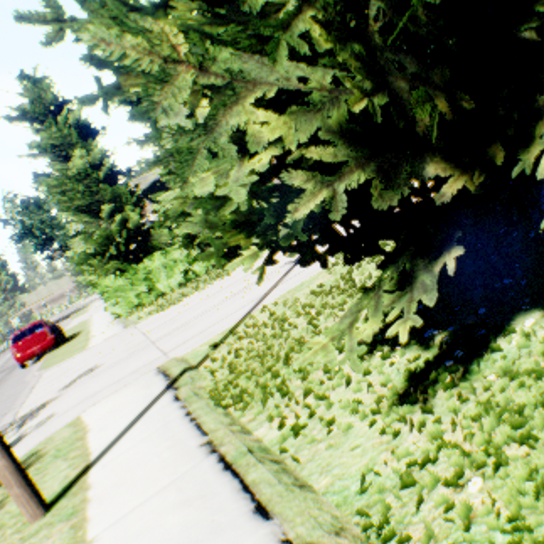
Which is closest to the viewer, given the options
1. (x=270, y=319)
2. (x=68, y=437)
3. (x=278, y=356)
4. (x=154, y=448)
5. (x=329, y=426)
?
(x=329, y=426)

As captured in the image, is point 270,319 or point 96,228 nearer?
point 270,319

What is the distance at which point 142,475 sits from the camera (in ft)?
18.6

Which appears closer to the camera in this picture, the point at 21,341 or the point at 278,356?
the point at 278,356

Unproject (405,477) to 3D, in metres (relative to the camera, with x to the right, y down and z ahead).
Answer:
(0.81, 1.21, 3.20)

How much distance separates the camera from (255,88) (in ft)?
8.02

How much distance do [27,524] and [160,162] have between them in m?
18.2

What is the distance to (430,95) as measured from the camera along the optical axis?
7.65ft

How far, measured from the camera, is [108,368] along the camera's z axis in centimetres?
1382

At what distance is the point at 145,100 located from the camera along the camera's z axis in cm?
215

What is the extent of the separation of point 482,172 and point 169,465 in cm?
421

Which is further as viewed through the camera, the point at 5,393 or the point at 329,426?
the point at 5,393

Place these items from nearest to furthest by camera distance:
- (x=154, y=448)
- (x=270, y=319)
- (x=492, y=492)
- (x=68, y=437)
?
(x=492, y=492) → (x=154, y=448) → (x=68, y=437) → (x=270, y=319)

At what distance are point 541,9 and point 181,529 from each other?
163 inches

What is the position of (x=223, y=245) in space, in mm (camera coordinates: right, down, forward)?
(-292, -196, 3751)

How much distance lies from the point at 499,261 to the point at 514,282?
86 cm

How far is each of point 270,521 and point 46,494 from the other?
13.5ft

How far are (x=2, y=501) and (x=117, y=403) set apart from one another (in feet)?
6.97

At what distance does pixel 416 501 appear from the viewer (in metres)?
3.00

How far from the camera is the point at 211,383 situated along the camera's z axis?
7598 millimetres

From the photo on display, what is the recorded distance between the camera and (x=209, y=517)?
4.11 meters

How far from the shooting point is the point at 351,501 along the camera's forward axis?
3.46m

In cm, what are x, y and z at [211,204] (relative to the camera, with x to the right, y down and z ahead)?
(-38, -47, 380)
